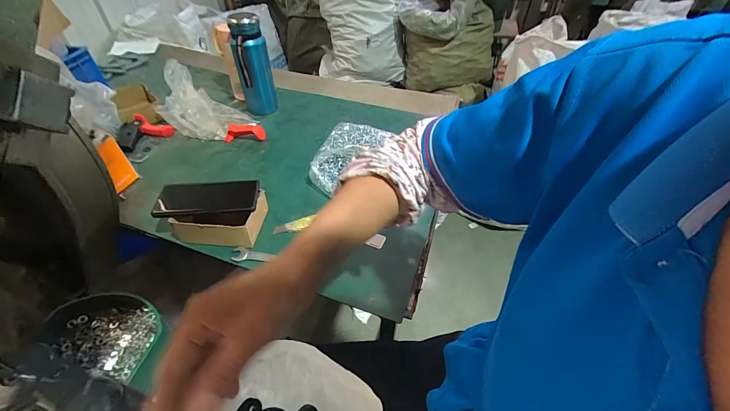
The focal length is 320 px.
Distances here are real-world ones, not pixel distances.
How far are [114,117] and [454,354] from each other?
29.22 inches

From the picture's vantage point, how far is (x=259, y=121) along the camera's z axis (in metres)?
0.795

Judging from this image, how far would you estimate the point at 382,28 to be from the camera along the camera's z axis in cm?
153.1

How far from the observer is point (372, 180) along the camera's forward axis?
1.051 feet

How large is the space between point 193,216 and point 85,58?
0.441m

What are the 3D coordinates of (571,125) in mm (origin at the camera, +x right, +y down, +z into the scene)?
(135, -52, 212)

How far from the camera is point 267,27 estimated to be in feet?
4.614

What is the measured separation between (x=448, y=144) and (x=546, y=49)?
84.6 centimetres

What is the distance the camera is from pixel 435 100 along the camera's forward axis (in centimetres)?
103.3

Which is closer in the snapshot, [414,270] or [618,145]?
[618,145]

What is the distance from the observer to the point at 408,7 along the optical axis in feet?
4.345

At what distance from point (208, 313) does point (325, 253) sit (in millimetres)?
98

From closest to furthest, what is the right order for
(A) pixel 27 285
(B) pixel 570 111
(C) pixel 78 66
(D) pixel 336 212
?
(B) pixel 570 111 < (D) pixel 336 212 < (A) pixel 27 285 < (C) pixel 78 66

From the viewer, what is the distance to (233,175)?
25.94 inches

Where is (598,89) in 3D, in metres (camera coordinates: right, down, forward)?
(0.139, -0.069, 0.193)

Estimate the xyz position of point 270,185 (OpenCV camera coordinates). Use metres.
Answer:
(-0.187, -0.040, 0.638)

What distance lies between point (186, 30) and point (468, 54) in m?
1.067

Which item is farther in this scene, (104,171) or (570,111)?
(104,171)

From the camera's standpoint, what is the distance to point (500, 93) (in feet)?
0.904

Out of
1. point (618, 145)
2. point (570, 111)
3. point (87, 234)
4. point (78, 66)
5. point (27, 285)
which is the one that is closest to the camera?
point (618, 145)

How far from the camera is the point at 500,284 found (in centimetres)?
154.3

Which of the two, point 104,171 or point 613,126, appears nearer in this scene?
point 613,126

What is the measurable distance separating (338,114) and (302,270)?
2.349ft
